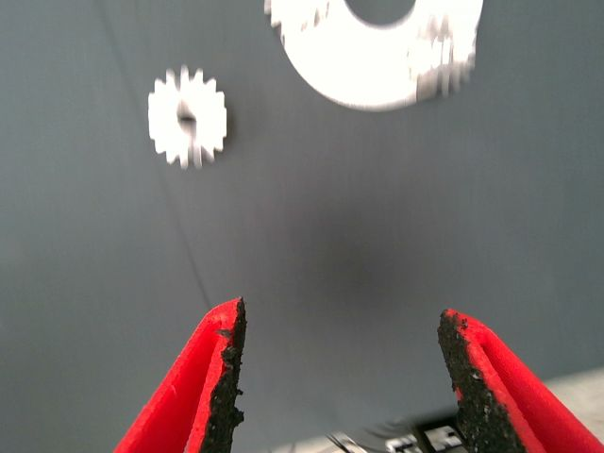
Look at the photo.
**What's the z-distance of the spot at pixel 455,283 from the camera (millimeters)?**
302 mm

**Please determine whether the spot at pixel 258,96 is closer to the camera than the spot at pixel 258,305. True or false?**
true

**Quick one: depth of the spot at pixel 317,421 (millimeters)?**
333 mm

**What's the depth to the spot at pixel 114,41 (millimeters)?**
248 mm

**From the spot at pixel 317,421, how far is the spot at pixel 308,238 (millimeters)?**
174 mm

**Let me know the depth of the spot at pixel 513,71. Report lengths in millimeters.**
262 mm

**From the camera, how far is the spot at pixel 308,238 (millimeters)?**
288 mm

